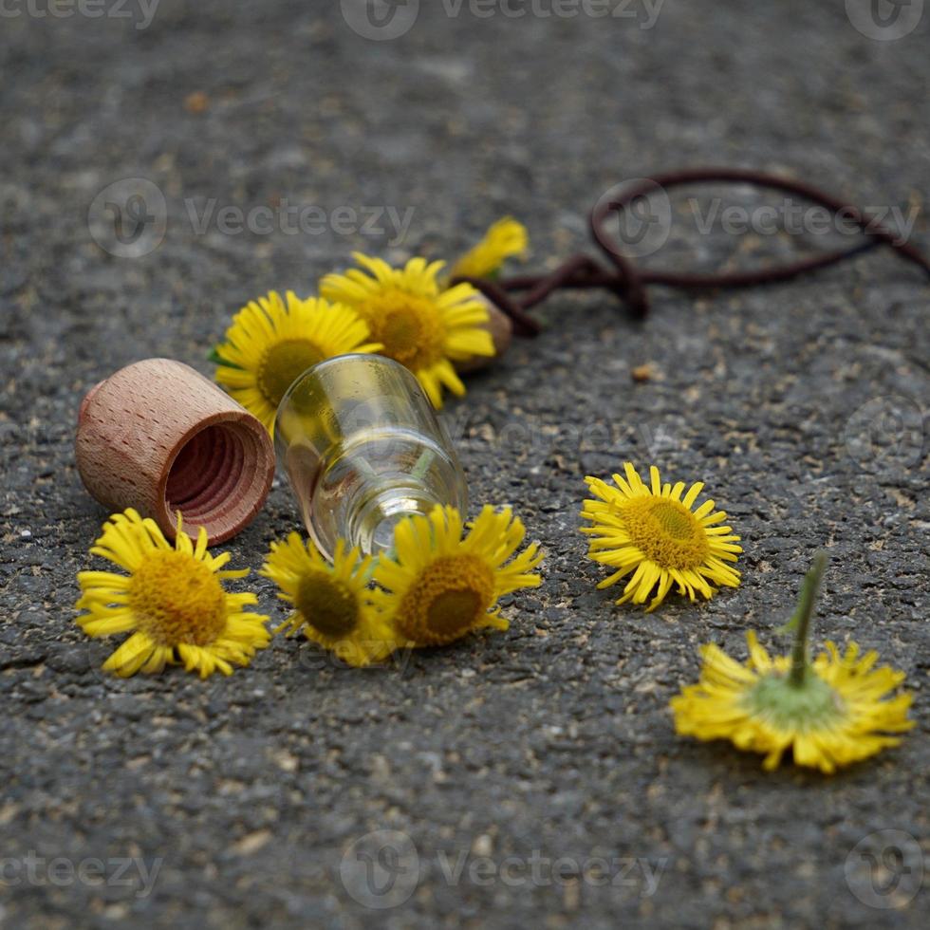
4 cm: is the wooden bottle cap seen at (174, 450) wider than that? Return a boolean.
false
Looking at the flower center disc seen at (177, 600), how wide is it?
1.1 cm
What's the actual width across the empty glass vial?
2.2 cm
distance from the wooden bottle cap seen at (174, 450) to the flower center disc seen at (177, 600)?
2.1 cm
